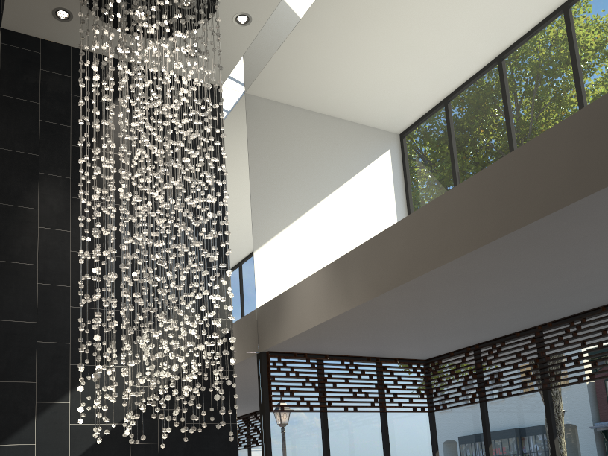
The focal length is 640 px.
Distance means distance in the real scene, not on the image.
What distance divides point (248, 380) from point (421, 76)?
4076 mm

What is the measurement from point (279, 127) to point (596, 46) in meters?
3.45

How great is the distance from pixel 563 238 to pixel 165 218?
3627mm

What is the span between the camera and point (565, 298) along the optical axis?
18.4 feet

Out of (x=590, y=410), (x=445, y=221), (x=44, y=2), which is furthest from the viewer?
(x=44, y=2)

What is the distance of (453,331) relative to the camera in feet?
21.3

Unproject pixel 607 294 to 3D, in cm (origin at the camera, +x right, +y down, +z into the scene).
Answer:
(261, 57, 557)

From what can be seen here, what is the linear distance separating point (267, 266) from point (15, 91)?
3.03 m

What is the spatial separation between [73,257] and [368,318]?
2.89 meters

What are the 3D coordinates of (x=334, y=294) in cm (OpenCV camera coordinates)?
(28, 59, 570)

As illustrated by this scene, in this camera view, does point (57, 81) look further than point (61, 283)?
Yes

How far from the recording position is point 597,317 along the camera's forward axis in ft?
19.8

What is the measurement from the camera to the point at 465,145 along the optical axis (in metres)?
8.03

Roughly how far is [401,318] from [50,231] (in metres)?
3.43

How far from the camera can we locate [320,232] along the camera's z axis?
25.9 feet

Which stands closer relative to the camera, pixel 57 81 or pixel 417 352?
pixel 57 81

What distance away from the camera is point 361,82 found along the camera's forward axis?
805cm

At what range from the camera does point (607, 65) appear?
257 inches

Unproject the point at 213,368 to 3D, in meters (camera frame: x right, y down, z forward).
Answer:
(-0.94, 1.44, 6.51)

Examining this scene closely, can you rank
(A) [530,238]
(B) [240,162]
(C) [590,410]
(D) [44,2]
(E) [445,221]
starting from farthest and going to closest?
(B) [240,162]
(D) [44,2]
(C) [590,410]
(E) [445,221]
(A) [530,238]

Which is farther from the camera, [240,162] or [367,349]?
[240,162]

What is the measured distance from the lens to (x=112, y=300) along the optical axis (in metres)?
4.74

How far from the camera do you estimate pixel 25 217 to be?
6.16 m
